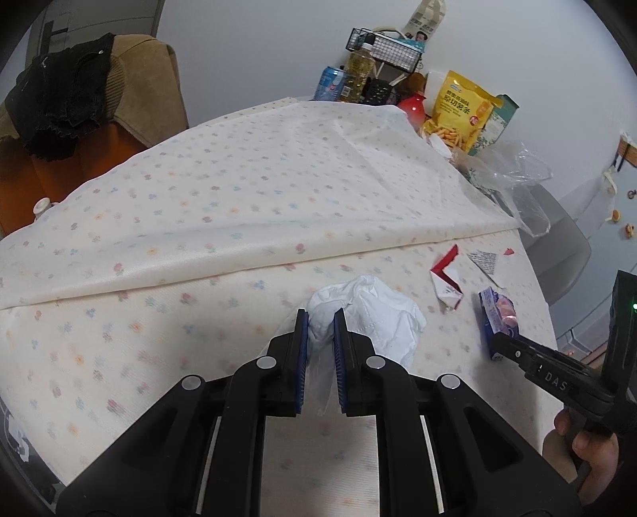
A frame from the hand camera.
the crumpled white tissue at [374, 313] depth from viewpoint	121 mm
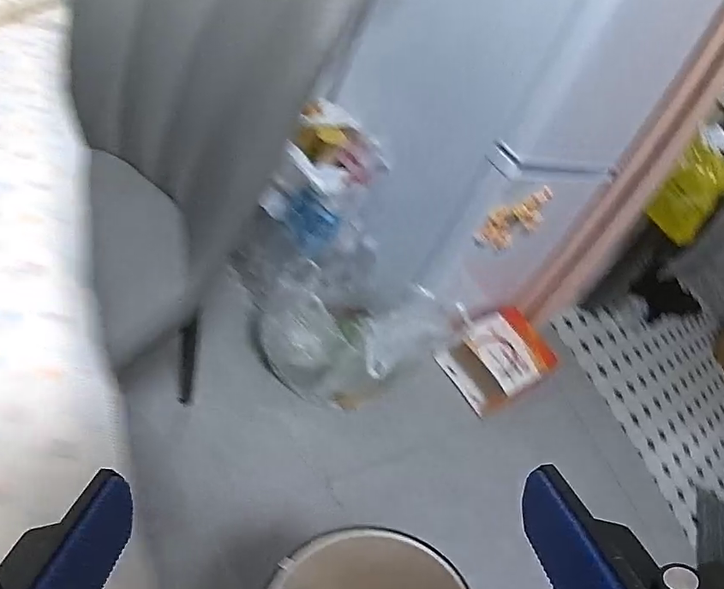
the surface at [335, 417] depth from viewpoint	1091 mm
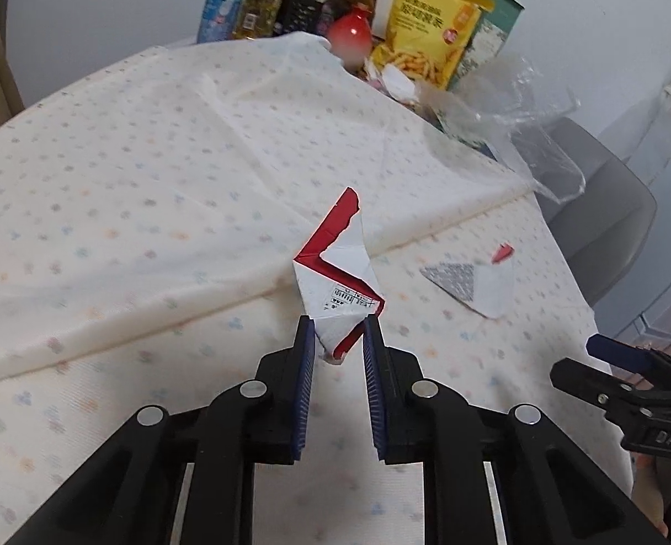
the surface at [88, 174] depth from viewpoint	200 mm
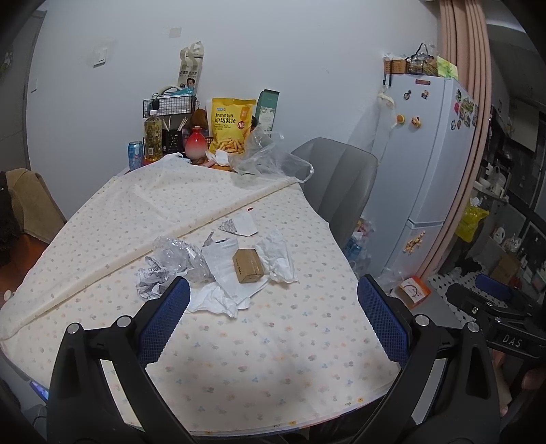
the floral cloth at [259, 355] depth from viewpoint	220 mm
